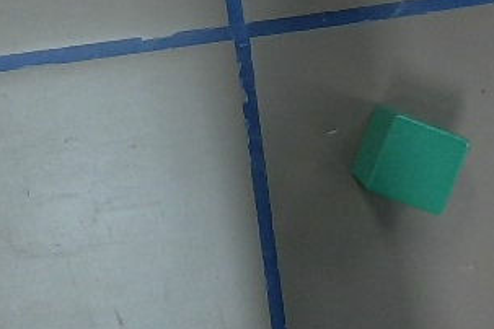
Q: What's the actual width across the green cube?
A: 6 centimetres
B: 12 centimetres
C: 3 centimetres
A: A
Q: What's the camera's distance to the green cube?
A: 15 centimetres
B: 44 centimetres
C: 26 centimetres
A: B
